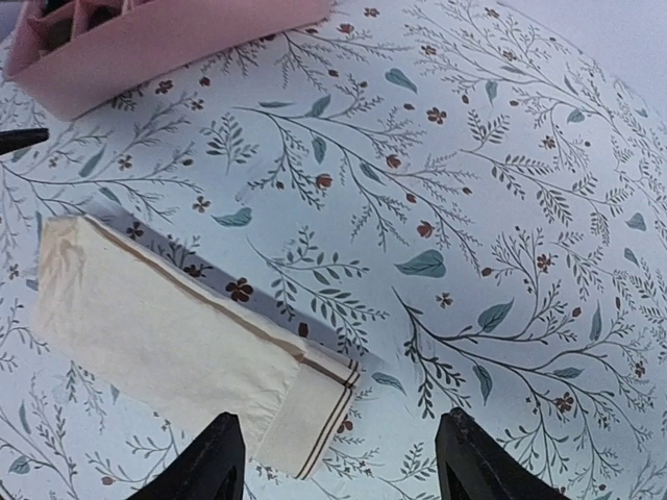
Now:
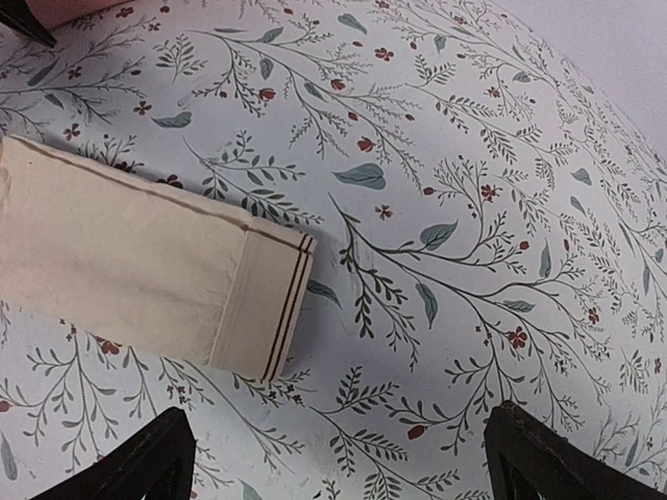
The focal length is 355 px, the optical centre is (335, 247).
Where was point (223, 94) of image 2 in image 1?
[280, 184]
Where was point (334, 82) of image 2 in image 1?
[389, 159]
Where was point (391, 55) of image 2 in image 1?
[444, 116]
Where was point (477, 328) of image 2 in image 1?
[528, 399]
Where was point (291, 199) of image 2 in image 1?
[357, 297]
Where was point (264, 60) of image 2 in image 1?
[316, 140]
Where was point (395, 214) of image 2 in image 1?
[455, 300]
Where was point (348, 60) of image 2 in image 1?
[401, 130]
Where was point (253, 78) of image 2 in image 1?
[308, 163]
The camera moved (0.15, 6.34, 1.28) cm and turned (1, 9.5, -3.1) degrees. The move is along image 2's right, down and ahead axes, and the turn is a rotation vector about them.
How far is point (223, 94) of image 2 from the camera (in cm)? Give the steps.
In image 1: (280, 184)
Lens distortion: too large to triangulate
Depth ~ 22.2 cm
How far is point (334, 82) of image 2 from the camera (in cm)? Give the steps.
In image 1: (389, 159)
Lens distortion: too large to triangulate
Depth ~ 24.4 cm
